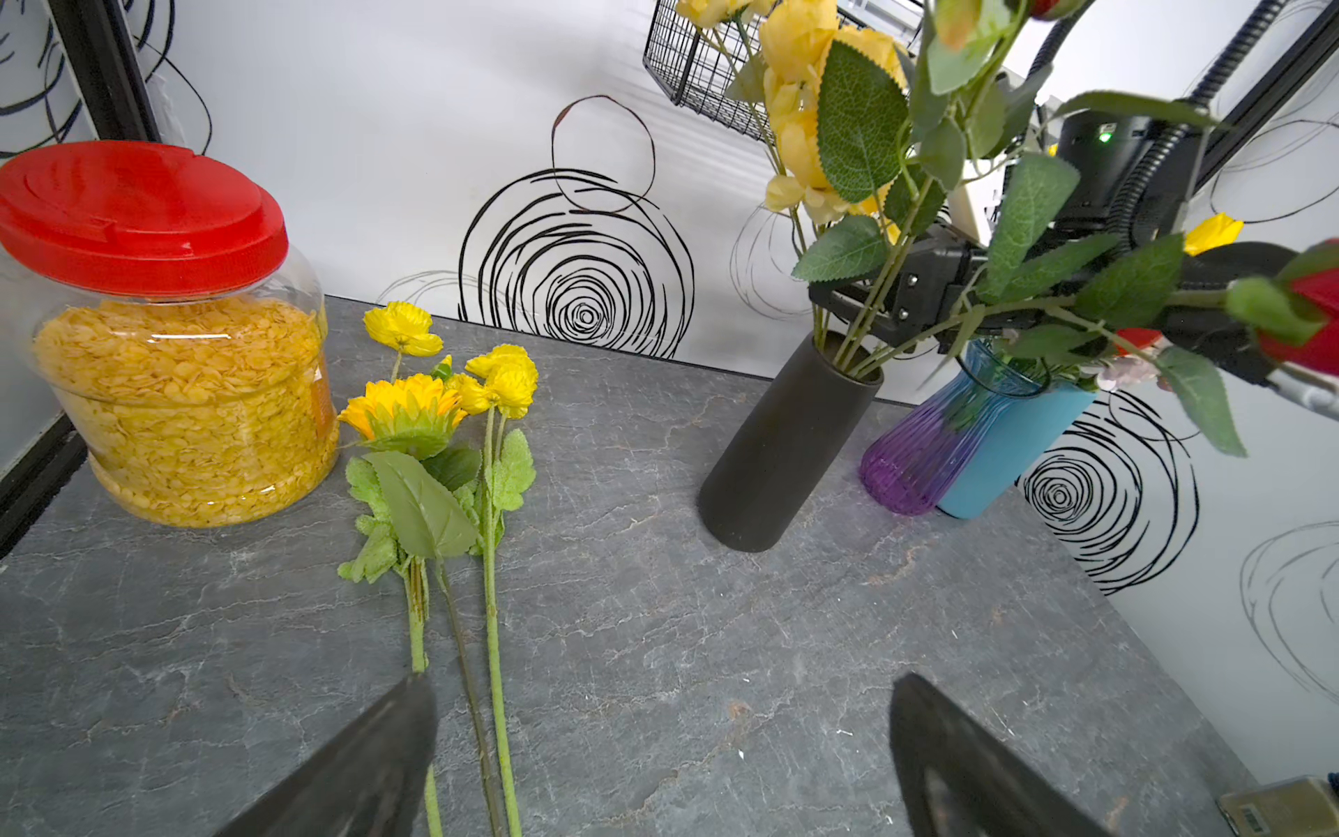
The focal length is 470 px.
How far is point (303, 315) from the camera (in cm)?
30.7
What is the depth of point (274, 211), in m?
0.28
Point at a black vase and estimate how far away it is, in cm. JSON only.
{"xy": [797, 428], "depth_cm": 38.3}
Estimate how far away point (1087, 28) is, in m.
0.53
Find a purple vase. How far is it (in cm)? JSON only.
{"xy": [913, 463], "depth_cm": 59.0}
